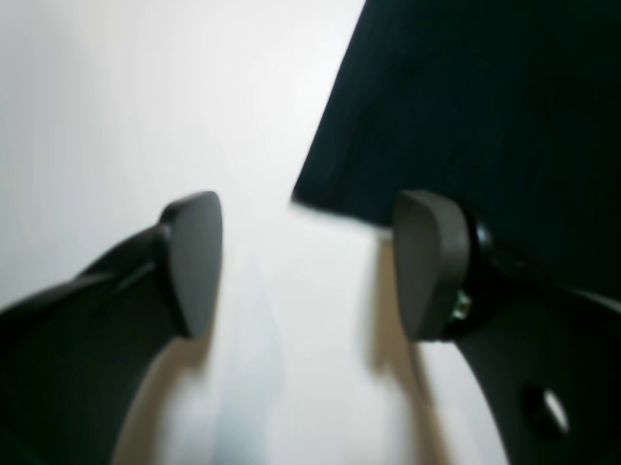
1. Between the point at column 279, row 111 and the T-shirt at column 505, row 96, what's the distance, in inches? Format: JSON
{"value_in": 3.5}
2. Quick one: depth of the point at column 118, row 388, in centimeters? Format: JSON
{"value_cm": 6.9}
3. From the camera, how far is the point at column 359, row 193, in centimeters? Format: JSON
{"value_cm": 13.5}
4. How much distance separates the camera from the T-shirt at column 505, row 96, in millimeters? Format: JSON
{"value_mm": 135}
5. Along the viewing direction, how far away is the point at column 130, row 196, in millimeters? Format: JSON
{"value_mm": 145}
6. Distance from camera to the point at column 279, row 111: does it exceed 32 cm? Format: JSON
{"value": false}
